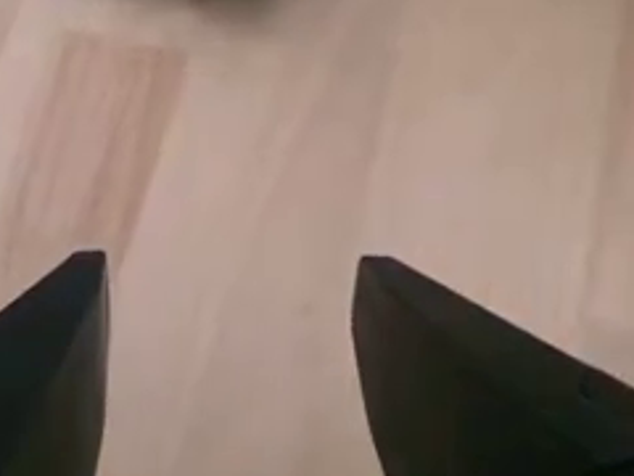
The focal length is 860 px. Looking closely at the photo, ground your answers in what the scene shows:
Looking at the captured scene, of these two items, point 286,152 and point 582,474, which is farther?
point 286,152

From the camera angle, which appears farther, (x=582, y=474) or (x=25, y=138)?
(x=25, y=138)

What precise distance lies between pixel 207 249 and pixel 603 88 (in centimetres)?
9.2

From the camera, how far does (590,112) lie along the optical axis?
0.196 m

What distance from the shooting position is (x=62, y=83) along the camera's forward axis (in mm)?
199

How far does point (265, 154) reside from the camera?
19.3 cm

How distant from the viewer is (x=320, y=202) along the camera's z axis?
7.46 inches

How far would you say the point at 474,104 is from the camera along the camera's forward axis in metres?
0.197

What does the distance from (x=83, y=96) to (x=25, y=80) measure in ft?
0.052

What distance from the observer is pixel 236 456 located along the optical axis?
172 mm

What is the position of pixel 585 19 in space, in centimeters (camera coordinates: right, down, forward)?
(5.9, -4.9, 20.3)

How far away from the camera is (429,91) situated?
198mm

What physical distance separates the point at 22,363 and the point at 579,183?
0.144m

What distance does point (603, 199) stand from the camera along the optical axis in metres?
0.190

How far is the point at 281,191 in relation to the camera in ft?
0.623

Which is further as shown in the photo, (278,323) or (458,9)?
(458,9)

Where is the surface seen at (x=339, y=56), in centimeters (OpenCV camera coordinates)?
(0.5, -4.2, 20.1)

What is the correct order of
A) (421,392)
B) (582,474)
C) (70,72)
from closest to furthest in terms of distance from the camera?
(582,474), (421,392), (70,72)

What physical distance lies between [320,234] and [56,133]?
6.6 centimetres

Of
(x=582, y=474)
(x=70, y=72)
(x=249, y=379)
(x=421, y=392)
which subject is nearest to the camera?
(x=582, y=474)

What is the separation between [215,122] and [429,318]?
11.5 cm

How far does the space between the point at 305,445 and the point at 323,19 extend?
0.096 meters

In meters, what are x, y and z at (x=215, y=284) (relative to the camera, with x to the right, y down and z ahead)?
(-0.022, 0.010, 0.183)
